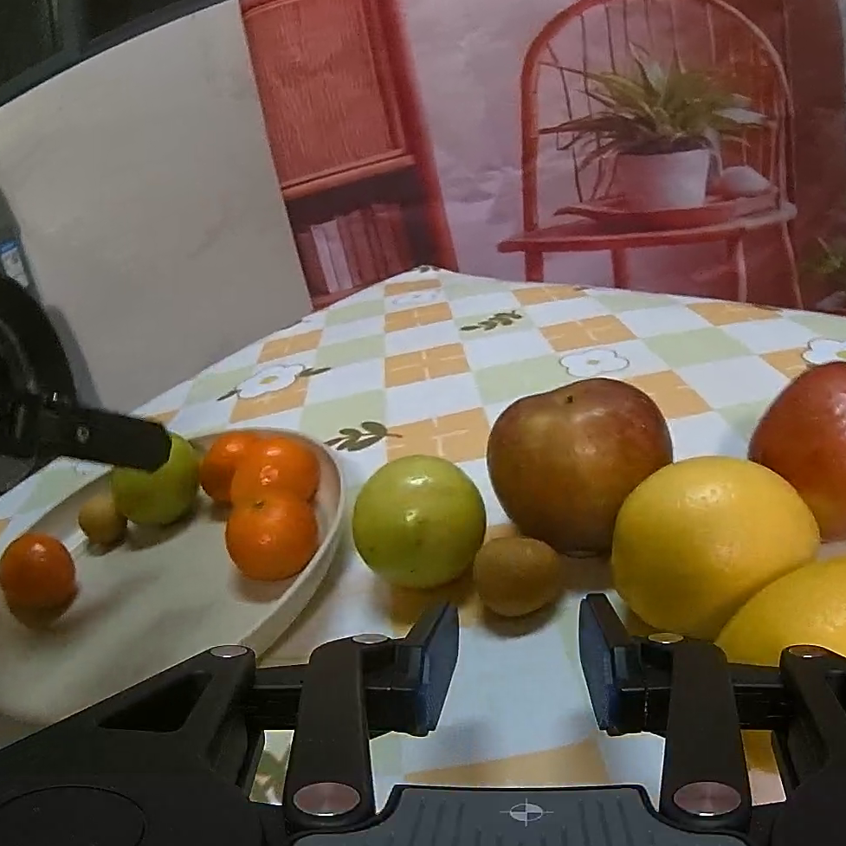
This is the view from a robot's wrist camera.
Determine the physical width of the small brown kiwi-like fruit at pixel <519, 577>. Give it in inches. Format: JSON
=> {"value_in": 1.2}
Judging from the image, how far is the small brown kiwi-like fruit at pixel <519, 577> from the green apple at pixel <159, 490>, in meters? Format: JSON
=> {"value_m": 0.187}
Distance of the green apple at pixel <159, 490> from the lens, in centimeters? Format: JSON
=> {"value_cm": 27.7}
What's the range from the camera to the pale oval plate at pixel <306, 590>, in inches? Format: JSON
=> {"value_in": 8.4}
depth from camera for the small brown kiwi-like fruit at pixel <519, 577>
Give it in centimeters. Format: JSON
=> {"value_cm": 20.7}
